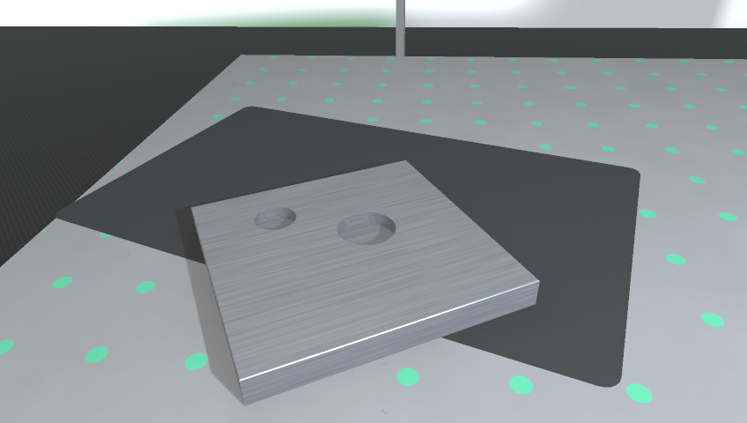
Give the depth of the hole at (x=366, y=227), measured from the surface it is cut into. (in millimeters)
10 millimetres

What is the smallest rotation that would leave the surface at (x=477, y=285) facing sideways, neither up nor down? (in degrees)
90°

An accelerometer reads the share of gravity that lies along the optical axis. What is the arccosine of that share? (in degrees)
58°

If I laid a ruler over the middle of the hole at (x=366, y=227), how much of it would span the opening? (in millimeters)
39 millimetres

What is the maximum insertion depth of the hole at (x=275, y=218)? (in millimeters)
9 millimetres

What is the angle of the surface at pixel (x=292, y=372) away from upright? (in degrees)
0°

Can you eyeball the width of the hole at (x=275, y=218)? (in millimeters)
29 millimetres

